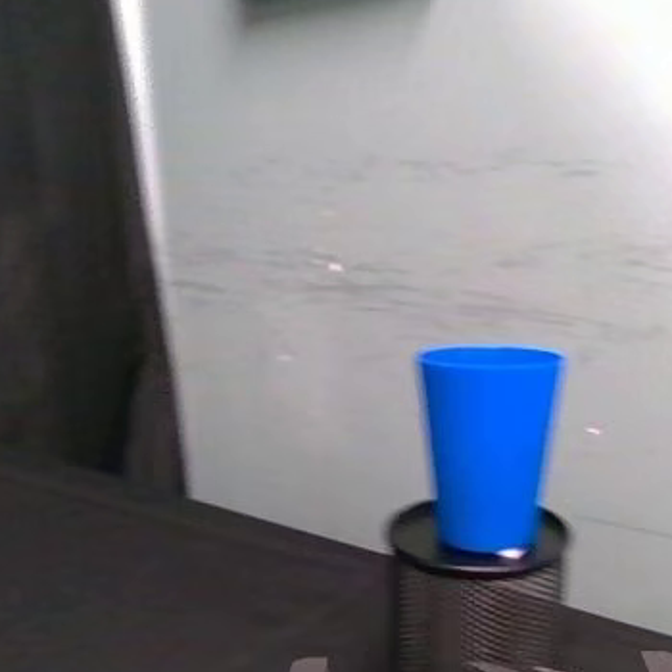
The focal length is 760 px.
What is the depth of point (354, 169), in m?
0.823
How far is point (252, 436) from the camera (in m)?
1.017
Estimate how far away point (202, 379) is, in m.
1.046
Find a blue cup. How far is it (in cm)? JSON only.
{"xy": [488, 396], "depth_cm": 30.1}
